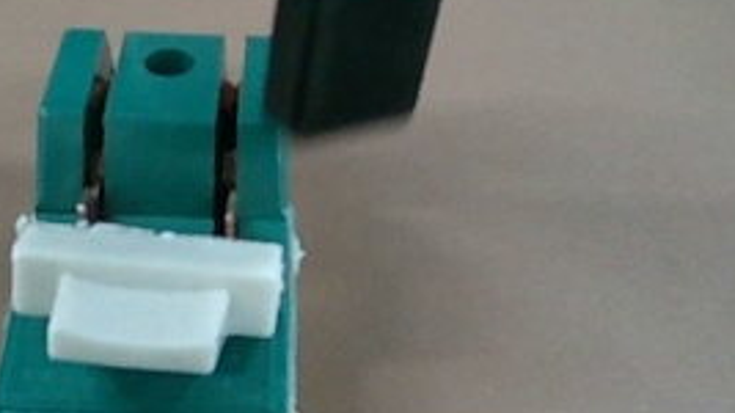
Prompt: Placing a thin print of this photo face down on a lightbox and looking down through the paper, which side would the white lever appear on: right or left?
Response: right

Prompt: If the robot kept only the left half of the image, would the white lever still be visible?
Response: yes

